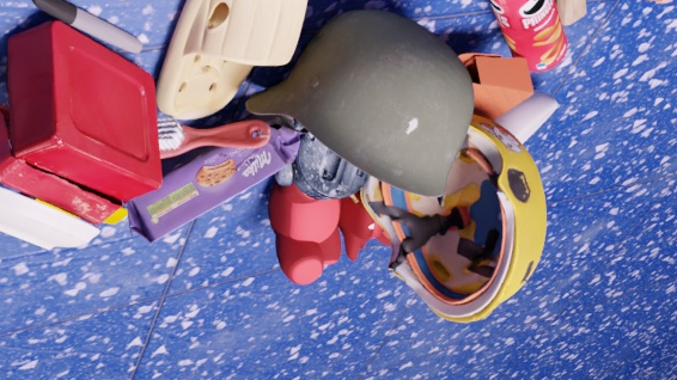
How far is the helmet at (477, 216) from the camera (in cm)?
124.6
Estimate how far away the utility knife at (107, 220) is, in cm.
118.0
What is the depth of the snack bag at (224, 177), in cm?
116.0
